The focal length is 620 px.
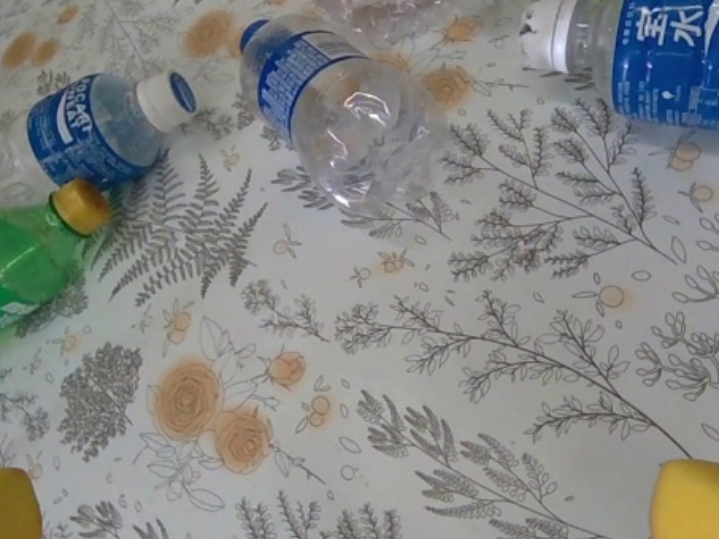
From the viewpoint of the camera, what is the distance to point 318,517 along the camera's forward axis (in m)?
0.259

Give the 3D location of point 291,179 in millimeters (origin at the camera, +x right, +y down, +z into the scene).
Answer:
(-37, -49, 336)

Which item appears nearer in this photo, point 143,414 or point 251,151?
point 143,414

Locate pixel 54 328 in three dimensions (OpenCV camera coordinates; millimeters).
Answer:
(-183, 36, 365)

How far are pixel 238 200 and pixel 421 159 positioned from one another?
4.82 inches

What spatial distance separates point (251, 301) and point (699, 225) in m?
0.203

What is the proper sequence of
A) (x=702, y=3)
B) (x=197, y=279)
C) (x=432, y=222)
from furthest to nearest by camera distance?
(x=197, y=279)
(x=432, y=222)
(x=702, y=3)

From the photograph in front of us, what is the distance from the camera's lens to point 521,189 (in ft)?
0.917

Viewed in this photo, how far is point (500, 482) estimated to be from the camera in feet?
0.775

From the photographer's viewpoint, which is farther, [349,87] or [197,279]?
[197,279]

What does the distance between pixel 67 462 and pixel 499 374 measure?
0.756 ft

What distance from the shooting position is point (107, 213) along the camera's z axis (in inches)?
13.86

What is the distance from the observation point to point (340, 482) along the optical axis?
261 mm

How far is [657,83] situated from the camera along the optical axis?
0.746 ft

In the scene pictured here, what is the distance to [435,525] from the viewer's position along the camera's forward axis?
0.239 metres

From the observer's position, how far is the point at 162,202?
0.370 m

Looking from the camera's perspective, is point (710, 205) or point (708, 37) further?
point (710, 205)

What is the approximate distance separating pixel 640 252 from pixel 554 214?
38 millimetres

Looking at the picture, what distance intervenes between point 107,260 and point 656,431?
0.996ft

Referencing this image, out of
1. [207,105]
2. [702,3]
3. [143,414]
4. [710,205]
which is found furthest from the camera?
[207,105]

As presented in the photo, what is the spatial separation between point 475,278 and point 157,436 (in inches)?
6.84

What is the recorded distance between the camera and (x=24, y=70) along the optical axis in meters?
0.499

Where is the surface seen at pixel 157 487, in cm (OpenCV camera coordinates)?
(-9.7, 10.5, 29.5)
